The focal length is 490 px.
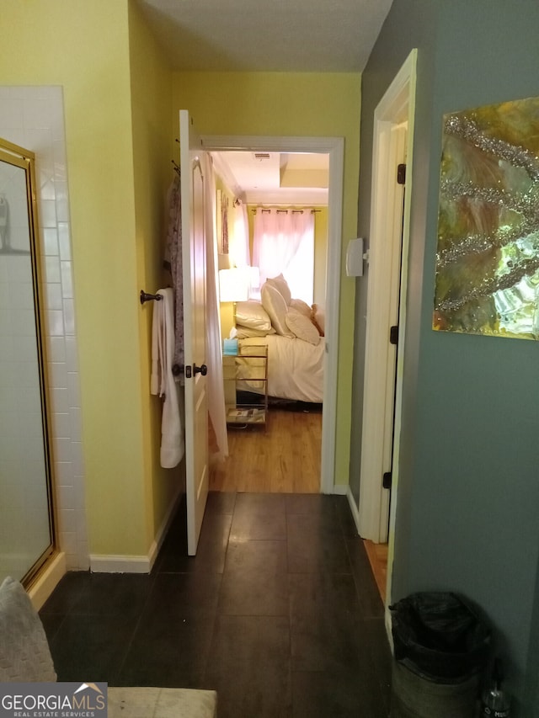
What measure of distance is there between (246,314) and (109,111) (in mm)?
3281

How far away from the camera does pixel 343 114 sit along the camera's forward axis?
2.74 m

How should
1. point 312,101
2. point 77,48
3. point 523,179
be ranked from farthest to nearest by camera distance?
point 312,101 → point 77,48 → point 523,179

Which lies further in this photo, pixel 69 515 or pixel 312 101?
pixel 312 101

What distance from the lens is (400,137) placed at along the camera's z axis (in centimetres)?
222

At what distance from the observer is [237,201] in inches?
251

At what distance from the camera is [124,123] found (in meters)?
1.96

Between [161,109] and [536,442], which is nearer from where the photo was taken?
[536,442]

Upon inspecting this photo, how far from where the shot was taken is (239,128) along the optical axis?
2.73 m

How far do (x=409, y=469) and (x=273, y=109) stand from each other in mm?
2111

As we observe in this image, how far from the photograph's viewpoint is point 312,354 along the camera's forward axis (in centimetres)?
466

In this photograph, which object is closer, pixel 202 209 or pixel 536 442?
pixel 536 442

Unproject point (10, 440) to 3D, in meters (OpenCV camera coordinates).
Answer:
(-1.18, 0.37, 2.23)

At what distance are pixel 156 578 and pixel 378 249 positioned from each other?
185 centimetres

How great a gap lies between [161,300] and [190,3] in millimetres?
1227

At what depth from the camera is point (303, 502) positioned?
2986 millimetres

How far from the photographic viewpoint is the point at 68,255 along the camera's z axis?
2.04 m

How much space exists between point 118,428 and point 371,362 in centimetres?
124

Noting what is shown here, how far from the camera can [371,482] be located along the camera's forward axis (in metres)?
2.53

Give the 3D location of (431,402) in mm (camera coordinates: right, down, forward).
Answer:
(508, 137, 1529)

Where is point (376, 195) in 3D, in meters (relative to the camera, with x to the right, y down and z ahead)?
(0.50, -0.77, 2.30)

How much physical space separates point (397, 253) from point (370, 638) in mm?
1647

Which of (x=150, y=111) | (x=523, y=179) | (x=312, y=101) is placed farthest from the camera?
(x=312, y=101)
